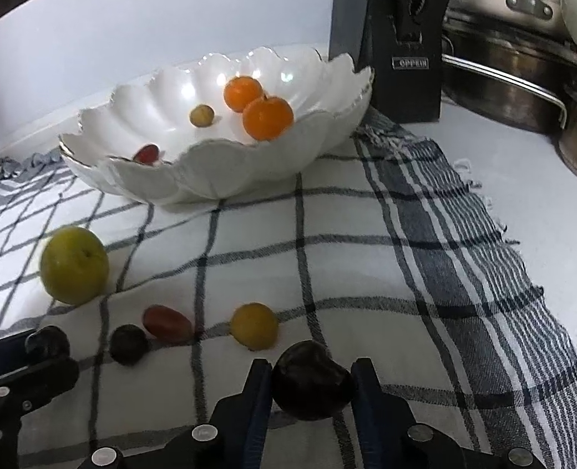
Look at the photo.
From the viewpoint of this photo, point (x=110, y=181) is 209 mm away.
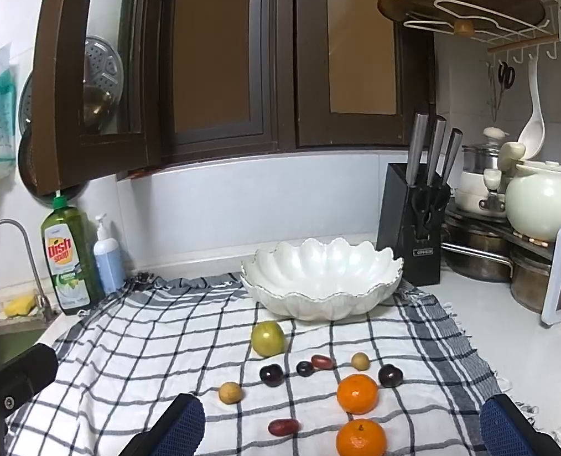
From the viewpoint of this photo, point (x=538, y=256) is 451 mm away.
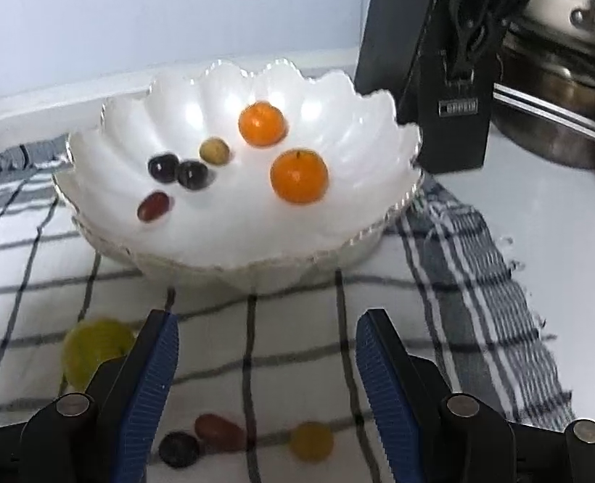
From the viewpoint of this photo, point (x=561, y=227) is 356 mm away.
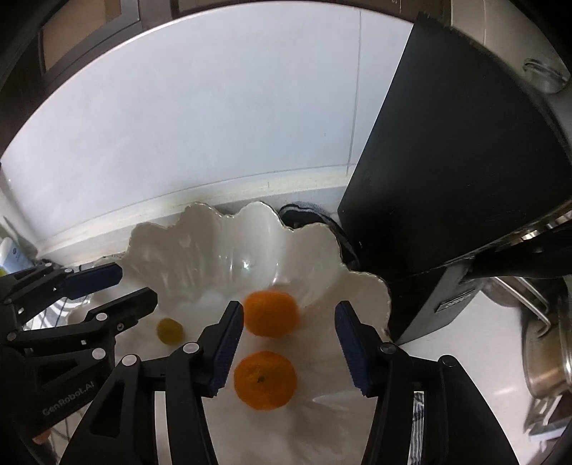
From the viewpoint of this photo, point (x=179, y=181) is 221 mm away.
